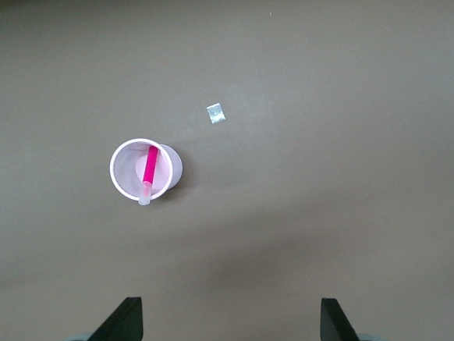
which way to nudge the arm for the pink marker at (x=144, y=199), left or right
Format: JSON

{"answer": "left"}

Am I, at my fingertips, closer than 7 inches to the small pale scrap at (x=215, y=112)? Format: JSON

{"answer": false}

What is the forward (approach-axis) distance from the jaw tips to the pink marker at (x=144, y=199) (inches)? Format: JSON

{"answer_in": 10.6}

